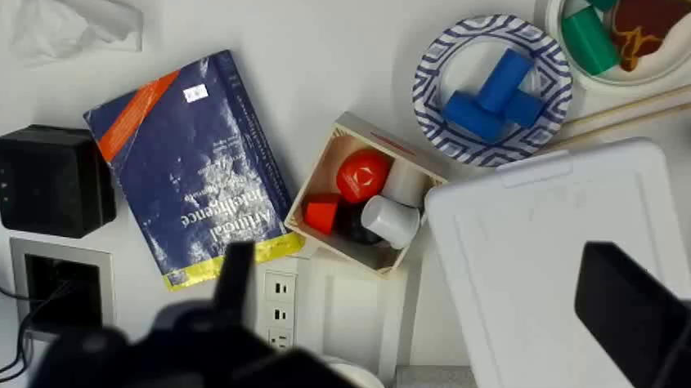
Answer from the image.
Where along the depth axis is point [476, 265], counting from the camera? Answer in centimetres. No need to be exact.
57
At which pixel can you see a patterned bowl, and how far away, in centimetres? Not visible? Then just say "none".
[430, 86], 62 cm
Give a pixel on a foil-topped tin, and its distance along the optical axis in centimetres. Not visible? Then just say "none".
none
